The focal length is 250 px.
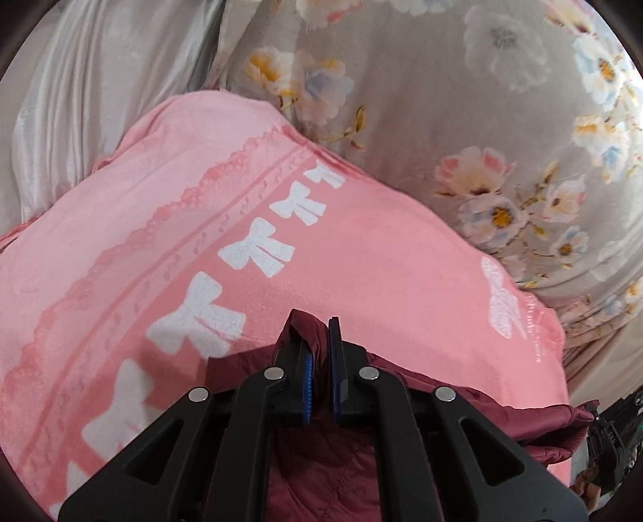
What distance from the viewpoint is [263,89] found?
517 millimetres

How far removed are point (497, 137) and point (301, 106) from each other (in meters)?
0.487

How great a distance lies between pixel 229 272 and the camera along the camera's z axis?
12.48 inches

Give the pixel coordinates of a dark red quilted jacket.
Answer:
[477,402]

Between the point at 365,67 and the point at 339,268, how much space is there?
442 mm

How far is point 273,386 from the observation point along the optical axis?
68 mm

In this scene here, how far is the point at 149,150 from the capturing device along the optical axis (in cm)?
35.5

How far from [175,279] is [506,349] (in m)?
0.688

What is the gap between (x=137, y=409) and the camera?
0.157 m

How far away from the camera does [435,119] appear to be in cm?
44.6

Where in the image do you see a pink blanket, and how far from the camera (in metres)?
(169,225), 0.318 metres

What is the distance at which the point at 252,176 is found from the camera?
1.467ft

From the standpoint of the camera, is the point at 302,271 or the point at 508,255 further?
the point at 508,255

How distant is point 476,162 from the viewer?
48.0 cm

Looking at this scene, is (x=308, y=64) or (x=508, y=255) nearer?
(x=308, y=64)

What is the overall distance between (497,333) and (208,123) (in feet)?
2.673

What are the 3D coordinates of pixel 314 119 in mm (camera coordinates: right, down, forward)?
(-16, -363, 562)

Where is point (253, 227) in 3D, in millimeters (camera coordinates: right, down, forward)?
(-109, -56, 389)

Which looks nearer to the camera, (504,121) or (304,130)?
(504,121)
